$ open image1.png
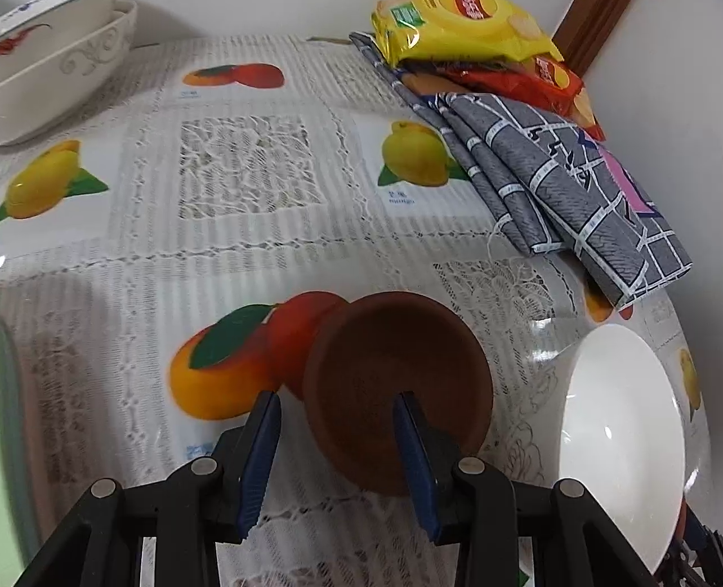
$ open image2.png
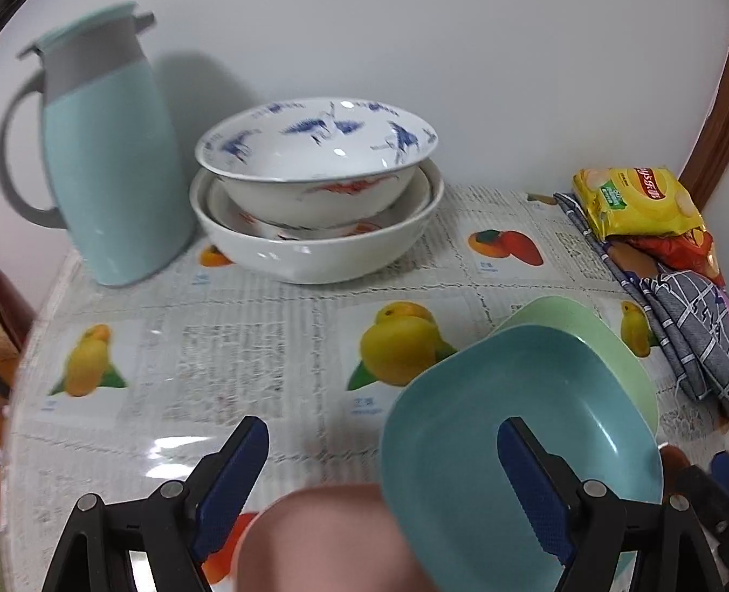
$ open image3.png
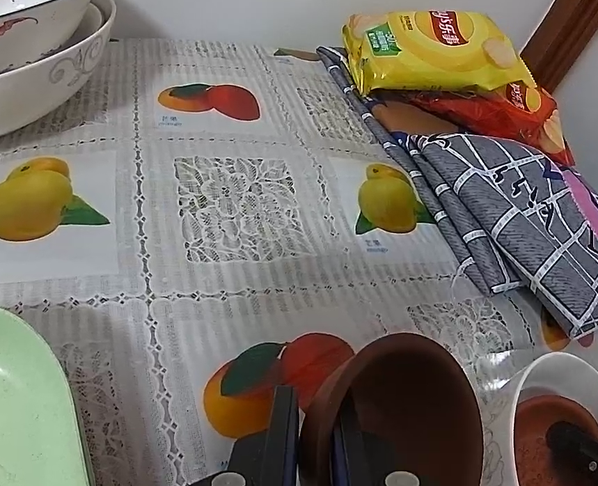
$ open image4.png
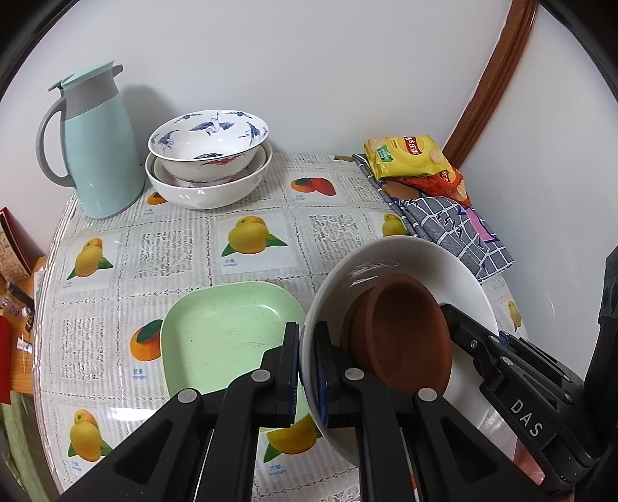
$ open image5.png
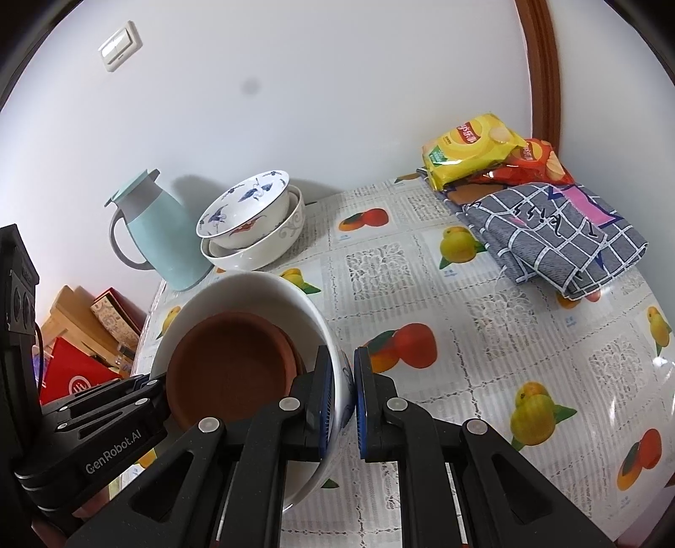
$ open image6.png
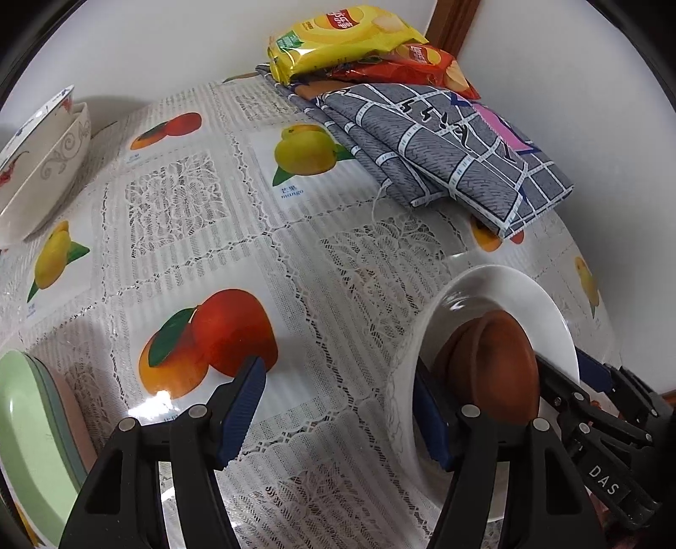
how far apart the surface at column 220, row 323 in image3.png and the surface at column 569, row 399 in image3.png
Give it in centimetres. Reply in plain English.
That's roughly 20.2 cm.
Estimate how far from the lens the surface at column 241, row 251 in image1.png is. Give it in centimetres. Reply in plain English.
15.2 cm, roughly.
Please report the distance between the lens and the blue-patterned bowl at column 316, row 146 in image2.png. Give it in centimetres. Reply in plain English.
Somewhere near 29.7 cm.
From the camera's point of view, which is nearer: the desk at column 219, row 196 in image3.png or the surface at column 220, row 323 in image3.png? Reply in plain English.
The surface at column 220, row 323 in image3.png is closer to the camera.
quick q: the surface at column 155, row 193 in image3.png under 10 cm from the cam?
no
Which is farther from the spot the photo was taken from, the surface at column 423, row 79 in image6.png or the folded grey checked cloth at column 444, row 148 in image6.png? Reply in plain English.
It's the surface at column 423, row 79 in image6.png.
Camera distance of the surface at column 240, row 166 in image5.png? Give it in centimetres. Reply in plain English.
Somewhere near 43.7 cm.
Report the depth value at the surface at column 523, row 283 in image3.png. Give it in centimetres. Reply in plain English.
Depth: 28.1 cm.
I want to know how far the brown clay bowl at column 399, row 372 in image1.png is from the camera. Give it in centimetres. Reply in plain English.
13.3 cm or so.
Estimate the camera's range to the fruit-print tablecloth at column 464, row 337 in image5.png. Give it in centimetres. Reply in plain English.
Somewhere near 24.8 cm.
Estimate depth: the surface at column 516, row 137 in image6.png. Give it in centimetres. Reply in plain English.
Roughly 22.0 cm.
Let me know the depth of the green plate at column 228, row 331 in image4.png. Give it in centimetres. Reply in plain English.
22.5 cm, roughly.
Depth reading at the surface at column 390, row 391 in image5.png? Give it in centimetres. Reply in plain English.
It's roughly 8.9 cm from the lens.
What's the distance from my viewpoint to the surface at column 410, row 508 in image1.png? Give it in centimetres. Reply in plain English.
Its depth is about 12.0 cm.
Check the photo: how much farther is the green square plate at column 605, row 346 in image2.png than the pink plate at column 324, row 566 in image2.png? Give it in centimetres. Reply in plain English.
Estimated 8.4 cm.
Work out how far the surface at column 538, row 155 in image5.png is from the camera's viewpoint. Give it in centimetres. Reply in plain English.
Estimated at 31.0 cm.
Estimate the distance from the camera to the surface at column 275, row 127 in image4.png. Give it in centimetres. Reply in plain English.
41.1 cm from the camera.
